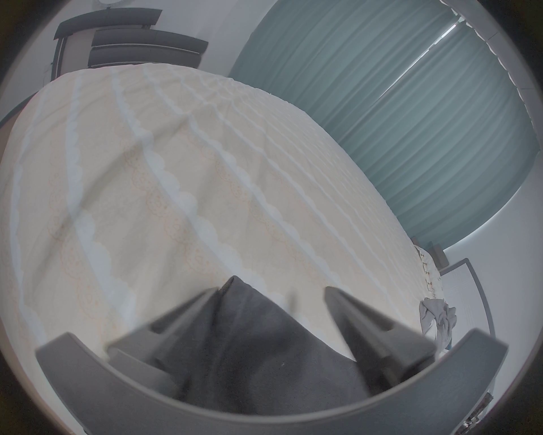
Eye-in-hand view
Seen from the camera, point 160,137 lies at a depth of 12.0 centimeters.
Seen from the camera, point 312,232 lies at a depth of 18.7 centimeters.
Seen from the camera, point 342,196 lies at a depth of 33.5 centimeters.
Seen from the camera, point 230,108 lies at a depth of 25.4 centimeters.
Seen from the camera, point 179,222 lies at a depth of 9.8 centimeters.
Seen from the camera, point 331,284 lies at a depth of 15.7 centimeters.
